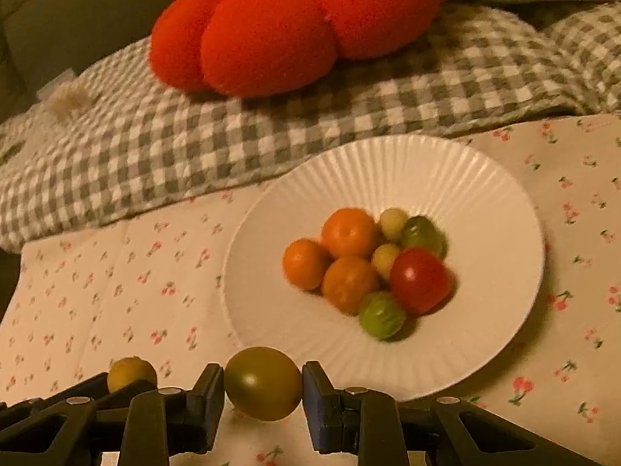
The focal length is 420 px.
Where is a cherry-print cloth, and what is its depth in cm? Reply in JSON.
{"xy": [609, 366], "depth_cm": 18.3}
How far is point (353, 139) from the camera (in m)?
0.36
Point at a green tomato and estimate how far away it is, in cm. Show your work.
Position in the image: (381, 316)
Endpoints: (366, 297), (395, 334)
Size in the image = sqrt((395 - 366)^2 + (334 - 297)^2) = 47 px
Actual size ≈ 2.7 cm
Distance from the camera = focal length * actual size / size in the image = 420 * 2.7 / 47 = 24.1 cm
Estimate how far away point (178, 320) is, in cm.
34.3
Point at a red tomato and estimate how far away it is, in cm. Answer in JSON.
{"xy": [419, 277], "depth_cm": 23.6}
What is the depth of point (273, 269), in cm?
30.5
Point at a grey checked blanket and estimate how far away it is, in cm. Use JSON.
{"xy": [150, 146], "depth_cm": 43.9}
